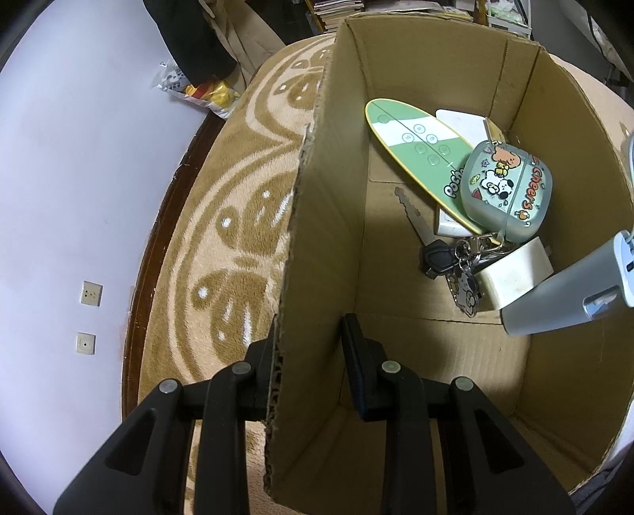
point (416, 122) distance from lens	14.6 centimetres
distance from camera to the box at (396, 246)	16.3 centimetres
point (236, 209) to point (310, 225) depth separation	16.7 centimetres
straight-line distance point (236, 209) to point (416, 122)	19.0 centimetres
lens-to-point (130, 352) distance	77.8 centimetres
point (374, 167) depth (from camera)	18.1 centimetres
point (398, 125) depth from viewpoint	15.0 centimetres
